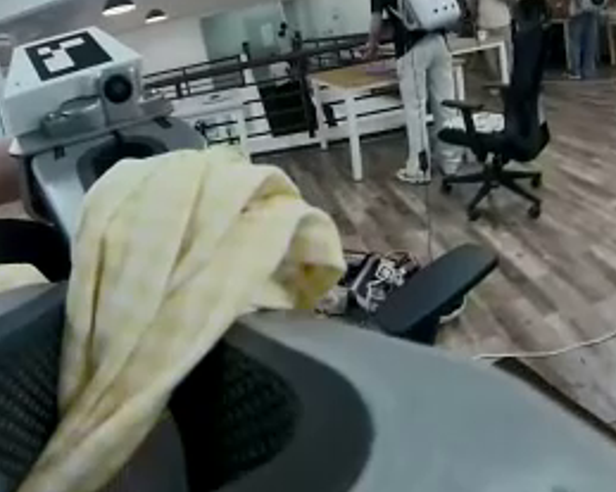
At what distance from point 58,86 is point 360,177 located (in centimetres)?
283.5

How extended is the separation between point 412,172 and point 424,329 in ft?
7.329

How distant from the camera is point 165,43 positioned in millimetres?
4630

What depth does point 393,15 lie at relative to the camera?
2041 mm

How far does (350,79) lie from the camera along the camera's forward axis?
2796 mm

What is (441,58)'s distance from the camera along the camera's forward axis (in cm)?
219.3

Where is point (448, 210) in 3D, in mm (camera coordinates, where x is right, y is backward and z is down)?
(839, -2357, -175)

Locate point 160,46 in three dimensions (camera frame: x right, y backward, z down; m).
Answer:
(-2.062, -4.627, -3.003)

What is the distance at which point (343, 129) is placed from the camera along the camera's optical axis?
3.728 metres

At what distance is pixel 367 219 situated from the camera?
7.809ft

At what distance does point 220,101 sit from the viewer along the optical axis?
277.8cm

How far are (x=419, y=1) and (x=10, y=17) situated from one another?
3.880 m

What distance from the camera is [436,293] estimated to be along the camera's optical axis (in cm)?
65.4

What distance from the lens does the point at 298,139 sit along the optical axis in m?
3.789

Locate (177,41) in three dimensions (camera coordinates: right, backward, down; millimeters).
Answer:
(-1788, -4660, -3060)
